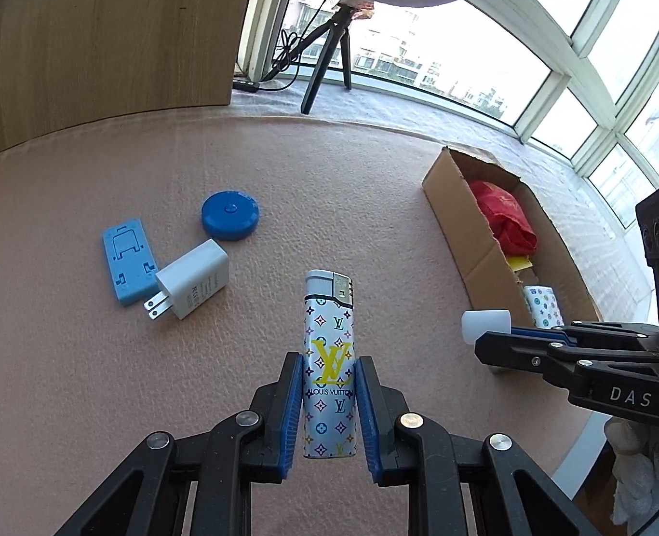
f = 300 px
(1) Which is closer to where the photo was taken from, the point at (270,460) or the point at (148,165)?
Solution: the point at (270,460)
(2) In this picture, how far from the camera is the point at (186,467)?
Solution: 5.9 cm
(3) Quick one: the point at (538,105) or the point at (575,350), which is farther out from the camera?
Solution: the point at (538,105)
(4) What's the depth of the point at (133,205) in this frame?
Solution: 22.6 cm
